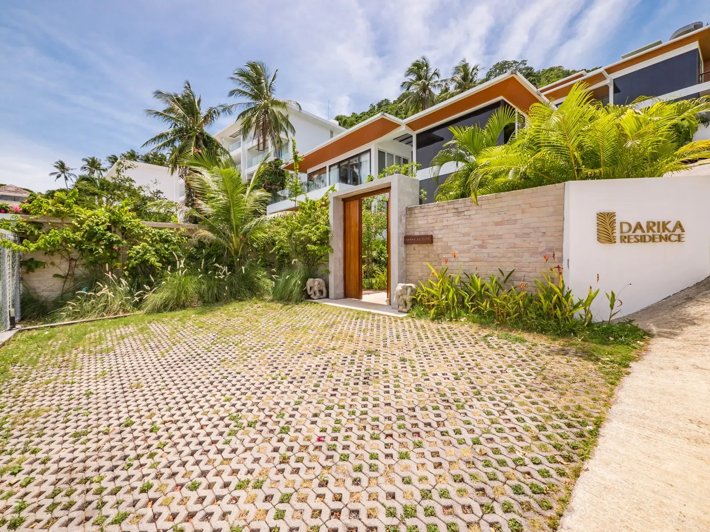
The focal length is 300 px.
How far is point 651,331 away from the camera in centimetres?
387

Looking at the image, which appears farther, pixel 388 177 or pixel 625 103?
pixel 625 103

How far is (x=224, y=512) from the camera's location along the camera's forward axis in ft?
5.19

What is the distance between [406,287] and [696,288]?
4347 millimetres

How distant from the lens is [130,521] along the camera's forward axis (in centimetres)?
154

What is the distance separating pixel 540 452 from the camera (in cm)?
194

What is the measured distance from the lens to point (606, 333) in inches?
160

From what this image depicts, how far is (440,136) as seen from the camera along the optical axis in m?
14.5

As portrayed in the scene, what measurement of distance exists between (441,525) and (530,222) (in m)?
4.92

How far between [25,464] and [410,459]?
102 inches

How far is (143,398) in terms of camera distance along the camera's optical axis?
115 inches

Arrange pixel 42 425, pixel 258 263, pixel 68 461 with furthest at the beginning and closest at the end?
pixel 258 263, pixel 42 425, pixel 68 461

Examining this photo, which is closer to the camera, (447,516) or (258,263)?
(447,516)

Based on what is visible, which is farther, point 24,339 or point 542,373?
point 24,339

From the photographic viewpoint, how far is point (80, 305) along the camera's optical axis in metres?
6.63

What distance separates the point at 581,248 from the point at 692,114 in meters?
3.06

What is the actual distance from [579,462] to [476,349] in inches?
83.1

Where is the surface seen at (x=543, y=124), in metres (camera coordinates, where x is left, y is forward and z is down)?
(-3.12, 4.92, -2.35)

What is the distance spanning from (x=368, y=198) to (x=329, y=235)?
3.49 m

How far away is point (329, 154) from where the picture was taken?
1814 cm

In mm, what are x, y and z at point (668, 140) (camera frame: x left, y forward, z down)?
(-5022, 4742, -2005)

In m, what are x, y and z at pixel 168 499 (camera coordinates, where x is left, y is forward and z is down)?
(1.06, 1.68, 1.32)

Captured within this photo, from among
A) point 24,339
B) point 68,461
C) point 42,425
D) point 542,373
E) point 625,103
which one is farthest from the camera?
point 625,103
